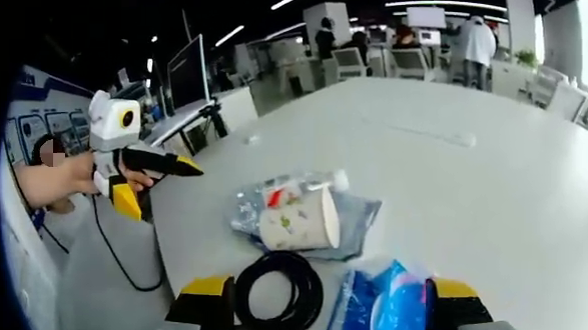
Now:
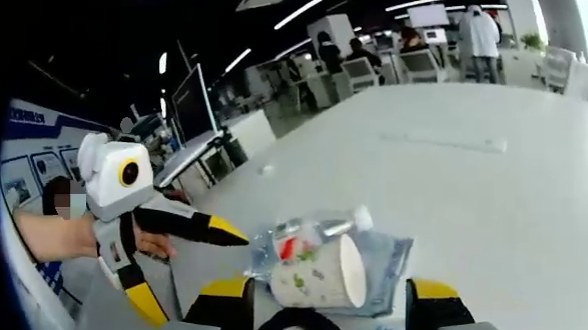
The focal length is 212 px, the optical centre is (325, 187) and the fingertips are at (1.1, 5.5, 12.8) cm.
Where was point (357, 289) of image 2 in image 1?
[333, 233]
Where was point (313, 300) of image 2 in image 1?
[295, 239]
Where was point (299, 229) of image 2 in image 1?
[285, 184]
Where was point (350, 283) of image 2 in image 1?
[328, 224]
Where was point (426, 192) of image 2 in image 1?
[396, 168]
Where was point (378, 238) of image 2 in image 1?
[351, 200]
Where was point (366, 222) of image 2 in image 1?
[343, 183]
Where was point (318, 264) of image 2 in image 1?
[303, 208]
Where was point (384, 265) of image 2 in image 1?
[355, 219]
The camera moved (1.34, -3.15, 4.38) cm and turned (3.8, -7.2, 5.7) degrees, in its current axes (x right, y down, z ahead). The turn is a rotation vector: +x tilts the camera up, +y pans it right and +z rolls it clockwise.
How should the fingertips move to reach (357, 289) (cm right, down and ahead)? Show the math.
Same point in image 1: (333, 233)
Lens distortion: too large to triangulate
Depth by eye ≈ 17.7 cm
Right of the camera ≈ 2.9 cm
Down from the camera ≈ 9.4 cm
Offset = (right, down, depth) - fingertips = (2.9, 9.4, 17.7) - (1.1, 5.5, 12.8) = (1.8, 3.9, 4.9) cm
Between the fingers? no
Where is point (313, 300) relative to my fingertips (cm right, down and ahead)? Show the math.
Same point in image 1: (295, 239)
Lens distortion: too large to triangulate
Depth by eye ≈ 17.1 cm
Right of the camera ≈ -1.2 cm
Down from the camera ≈ 10.2 cm
Offset = (right, down, depth) - fingertips = (-1.2, 10.2, 17.1) - (1.1, 5.5, 12.8) = (-2.3, 4.7, 4.3) cm
Between the fingers? no
